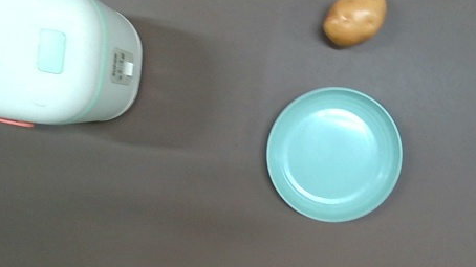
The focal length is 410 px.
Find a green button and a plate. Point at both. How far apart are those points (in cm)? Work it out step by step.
Green button: pixel (51, 40), depth ≈ 42.5 cm
Plate: pixel (333, 155), depth ≈ 60.9 cm
Gap in the image plane ≈ 34.0 cm
Depth gap = 60.9 − 42.5 = 18.4 cm
Total distance = √(gap in the image plane² + depth gap²) = √(34.0² + 18.4²) = 38.7 cm
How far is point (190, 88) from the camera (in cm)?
60.8
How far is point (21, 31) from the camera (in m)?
0.424
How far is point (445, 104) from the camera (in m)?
0.603
